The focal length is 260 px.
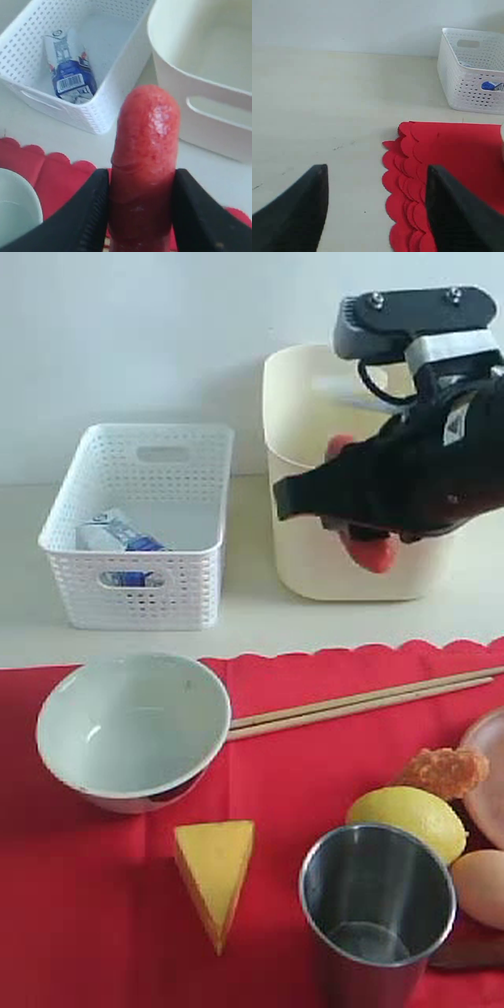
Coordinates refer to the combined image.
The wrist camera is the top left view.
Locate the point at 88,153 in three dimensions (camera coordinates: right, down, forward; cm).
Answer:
(-4.6, 3.4, 32.4)

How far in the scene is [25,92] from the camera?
28.8 centimetres

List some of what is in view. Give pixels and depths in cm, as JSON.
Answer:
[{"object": "black barcode", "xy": [71, 82], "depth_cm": 31.0}, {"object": "carton", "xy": [66, 57], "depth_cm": 32.5}, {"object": "white basket", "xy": [85, 117], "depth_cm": 27.4}]

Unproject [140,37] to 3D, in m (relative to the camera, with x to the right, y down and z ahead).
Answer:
(0.017, -0.101, 0.294)

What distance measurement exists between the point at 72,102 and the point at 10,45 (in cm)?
9.6

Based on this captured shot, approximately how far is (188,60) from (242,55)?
7.5cm

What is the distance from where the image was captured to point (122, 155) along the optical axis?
0.315 ft

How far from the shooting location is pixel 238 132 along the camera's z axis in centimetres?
22.0

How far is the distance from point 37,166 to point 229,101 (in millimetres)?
235

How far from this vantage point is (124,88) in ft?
1.015

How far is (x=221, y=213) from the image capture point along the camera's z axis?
7.4cm

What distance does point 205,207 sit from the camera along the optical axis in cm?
7.6

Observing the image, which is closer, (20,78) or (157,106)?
(157,106)

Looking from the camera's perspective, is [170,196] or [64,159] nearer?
[170,196]

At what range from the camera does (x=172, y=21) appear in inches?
10.30

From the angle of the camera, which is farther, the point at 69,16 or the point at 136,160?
the point at 69,16

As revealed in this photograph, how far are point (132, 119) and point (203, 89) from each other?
0.109 m

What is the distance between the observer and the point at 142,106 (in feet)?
0.304
